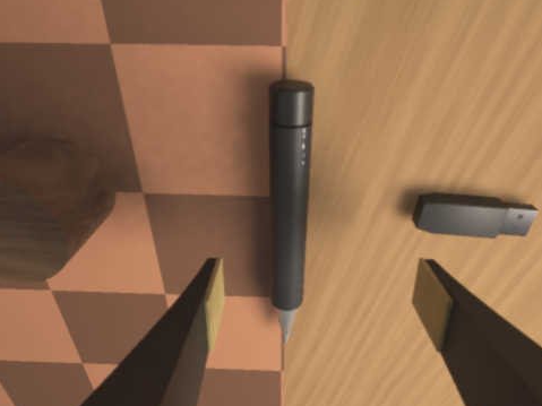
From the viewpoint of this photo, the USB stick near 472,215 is 12.2 cm away.
